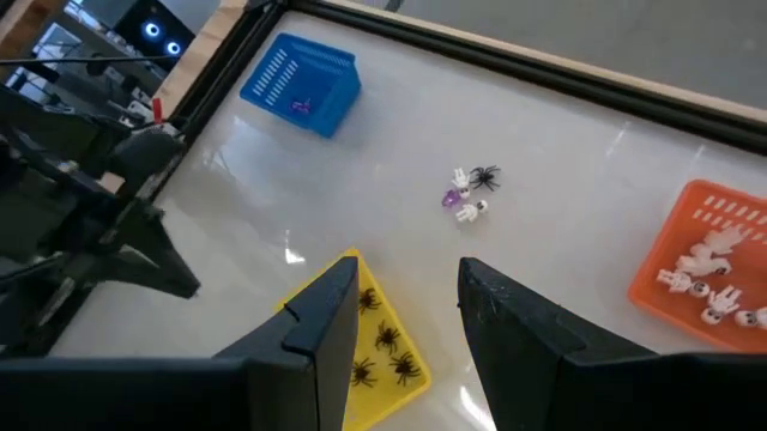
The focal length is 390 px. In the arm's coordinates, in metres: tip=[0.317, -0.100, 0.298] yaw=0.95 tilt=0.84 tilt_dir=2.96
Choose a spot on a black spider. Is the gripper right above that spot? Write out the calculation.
Black spider: at (387, 334)
Where the gripper would land: (529, 343)
Error right in the image ≈ -0.139 m
Error up in the image ≈ 0.011 m
Image right, in the arm's axes = (cos(yaw), sin(yaw)) = (cos(0.95), sin(0.95)) = (0.582, 0.813)
Image up, in the arm's axes = (-sin(yaw), cos(yaw)) = (-0.813, 0.582)
Move = error right × image right + error up × image up = -0.139 × (0.582, 0.813) + 0.011 × (-0.813, 0.582) = (-0.090, -0.107) m
New position = tip + move = (0.317, -0.100) + (-0.090, -0.107) = (0.227, -0.207) m
Length of the move = √((-0.090)² + (-0.107)²) = 0.140 m
Lined up (within 0.02 m)? 0.140 ≥ 0.02, so no
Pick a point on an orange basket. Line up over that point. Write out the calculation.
Orange basket: at (712, 208)
Where the gripper would land: (529, 343)
Error right in the image ≈ 0.157 m
Error up in the image ≈ 0.099 m
Image right, in the arm's axes = (cos(yaw), sin(yaw)) = (cos(0.95), sin(0.95)) = (0.582, 0.813)
Image up, in the arm's axes = (-sin(yaw), cos(yaw)) = (-0.813, 0.582)
Move = error right × image right + error up × image up = 0.157 × (0.582, 0.813) + 0.099 × (-0.813, 0.582) = (0.011, 0.185) m
New position = tip + move = (0.317, -0.100) + (0.011, 0.185) = (0.328, 0.085) m
Length of the move = √(0.011² + 0.185²) = 0.185 m
Lined up to begin with (within 0.02 m)? 0.185 ≥ 0.02, so no
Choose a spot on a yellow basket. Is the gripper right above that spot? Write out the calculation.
Yellow basket: at (374, 401)
Where the gripper would land: (529, 343)
Error right in the image ≈ -0.155 m
Error up in the image ≈ -0.054 m
Image right, in the arm's axes = (cos(yaw), sin(yaw)) = (cos(0.95), sin(0.95)) = (0.582, 0.813)
Image up, in the arm's axes = (-sin(yaw), cos(yaw)) = (-0.813, 0.582)
Move = error right × image right + error up × image up = -0.155 × (0.582, 0.813) + (-0.054) × (-0.813, 0.582) = (-0.046, -0.157) m
New position = tip + move = (0.317, -0.100) + (-0.046, -0.157) = (0.271, -0.257) m
Length of the move = √((-0.046)² + (-0.157)²) = 0.164 m
Lined up (within 0.02 m)? 0.164 ≥ 0.02, so no
